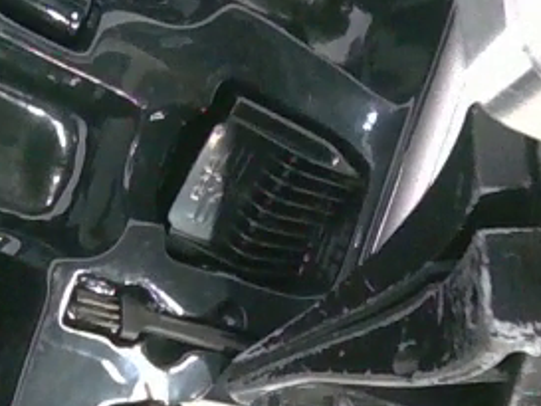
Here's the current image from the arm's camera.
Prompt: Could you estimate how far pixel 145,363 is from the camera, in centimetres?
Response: around 21.4 centimetres

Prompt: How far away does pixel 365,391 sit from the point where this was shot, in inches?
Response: around 7.8 inches

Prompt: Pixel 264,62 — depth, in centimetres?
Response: around 22.6 centimetres

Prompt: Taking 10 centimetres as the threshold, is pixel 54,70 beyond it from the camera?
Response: yes

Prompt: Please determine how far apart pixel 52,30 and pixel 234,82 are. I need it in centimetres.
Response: around 5.0 centimetres

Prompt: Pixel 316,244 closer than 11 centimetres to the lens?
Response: no

